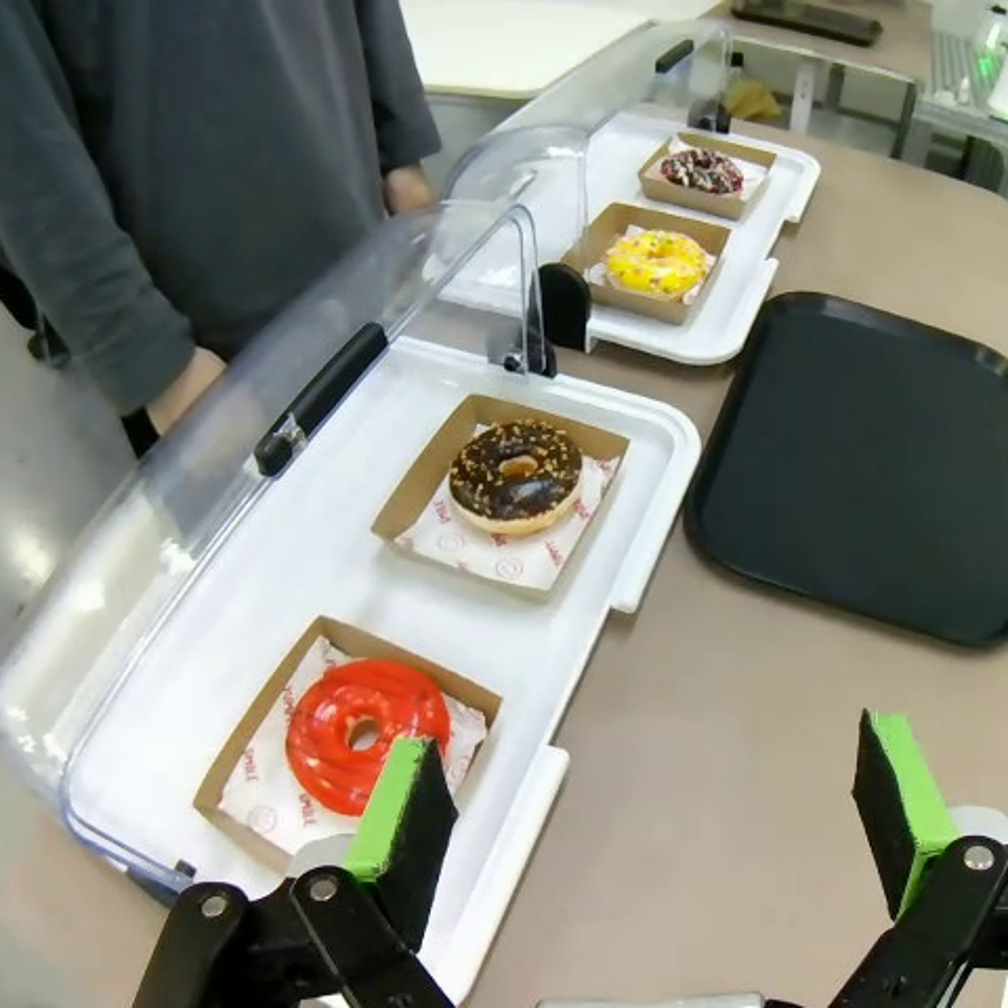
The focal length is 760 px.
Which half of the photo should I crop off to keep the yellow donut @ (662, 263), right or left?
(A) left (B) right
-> A
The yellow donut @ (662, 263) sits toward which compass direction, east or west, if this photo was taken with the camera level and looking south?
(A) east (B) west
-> B
